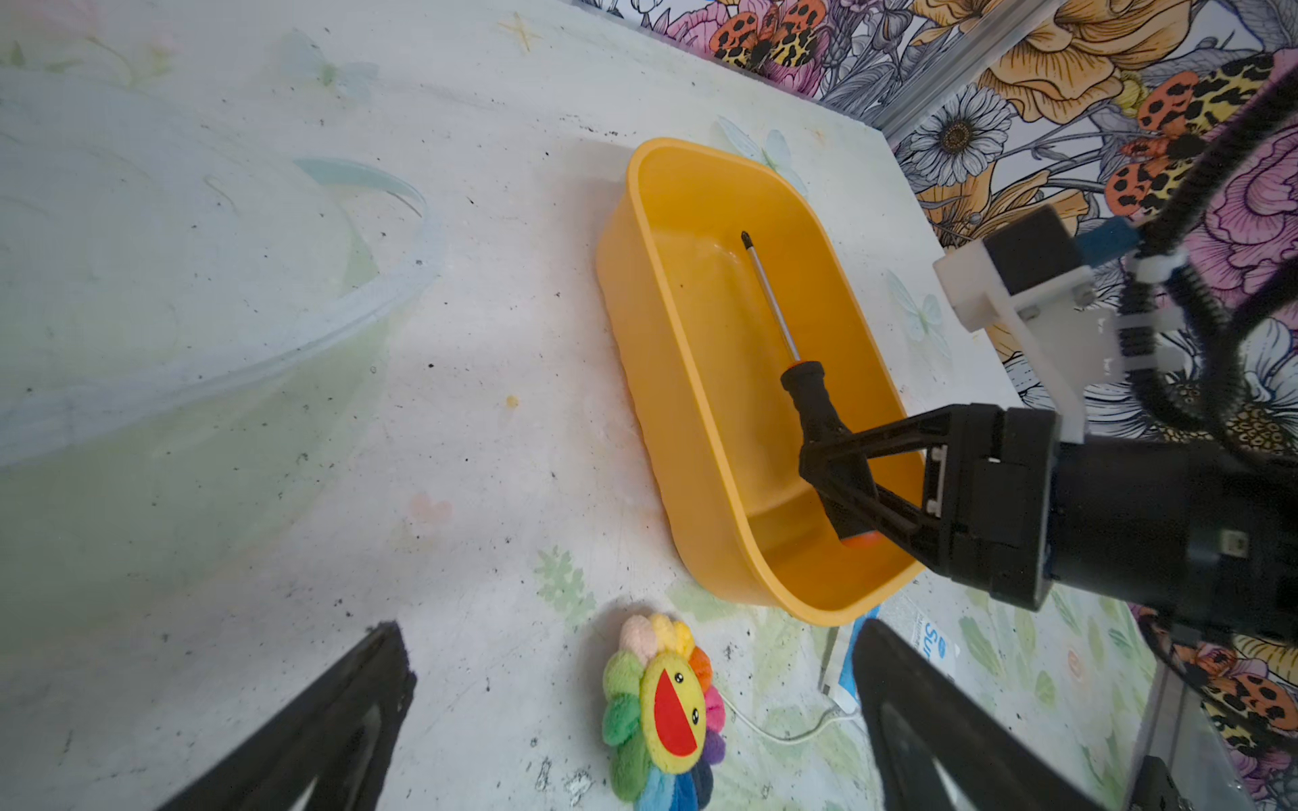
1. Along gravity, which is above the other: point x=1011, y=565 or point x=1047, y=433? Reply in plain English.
It's point x=1047, y=433.
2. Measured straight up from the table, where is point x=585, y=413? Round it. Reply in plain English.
It's 0 inches up.
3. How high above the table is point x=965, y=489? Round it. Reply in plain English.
Its height is 5 inches.
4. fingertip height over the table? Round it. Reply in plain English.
I'd estimate 5 inches.
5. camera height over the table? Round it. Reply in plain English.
The camera is at 8 inches.
